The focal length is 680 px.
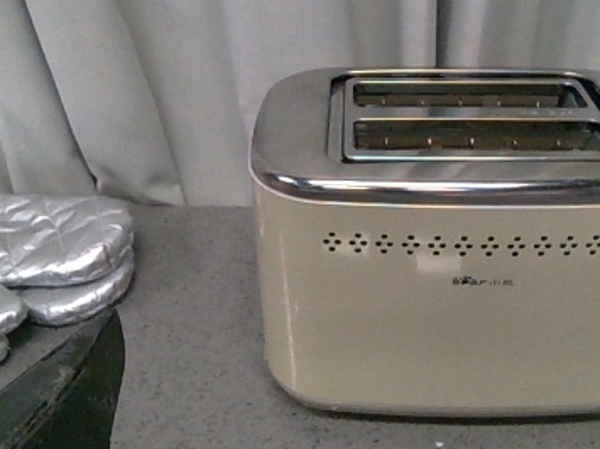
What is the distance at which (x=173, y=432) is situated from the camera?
16.96 inches

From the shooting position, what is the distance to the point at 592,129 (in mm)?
371

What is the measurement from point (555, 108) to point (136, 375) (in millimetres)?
324

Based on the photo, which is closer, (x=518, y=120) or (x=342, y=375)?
(x=518, y=120)

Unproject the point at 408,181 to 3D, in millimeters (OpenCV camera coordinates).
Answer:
(52, -21, 324)

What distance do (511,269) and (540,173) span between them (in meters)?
0.054

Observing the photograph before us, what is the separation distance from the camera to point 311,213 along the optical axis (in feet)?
1.106

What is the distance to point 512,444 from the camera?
1.355 ft

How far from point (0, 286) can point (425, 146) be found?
1.065 ft

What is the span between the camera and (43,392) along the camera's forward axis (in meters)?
0.081

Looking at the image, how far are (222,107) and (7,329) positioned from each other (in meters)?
0.258

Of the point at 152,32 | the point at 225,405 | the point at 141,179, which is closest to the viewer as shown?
the point at 225,405

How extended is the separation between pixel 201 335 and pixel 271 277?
0.140 meters

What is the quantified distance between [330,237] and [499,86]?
169mm

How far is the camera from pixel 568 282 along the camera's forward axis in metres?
0.349

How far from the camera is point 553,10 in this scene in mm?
572

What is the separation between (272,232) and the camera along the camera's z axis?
35.8 centimetres

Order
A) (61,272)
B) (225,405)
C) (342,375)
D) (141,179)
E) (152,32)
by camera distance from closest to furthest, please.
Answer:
(342,375) → (225,405) → (61,272) → (152,32) → (141,179)

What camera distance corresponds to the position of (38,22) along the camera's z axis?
52.5 cm

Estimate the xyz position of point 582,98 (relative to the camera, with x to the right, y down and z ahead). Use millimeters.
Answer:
(173, -77, 399)

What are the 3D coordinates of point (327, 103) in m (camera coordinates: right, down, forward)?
(0.016, -0.073, 0.403)

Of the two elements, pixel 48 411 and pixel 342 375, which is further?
pixel 342 375
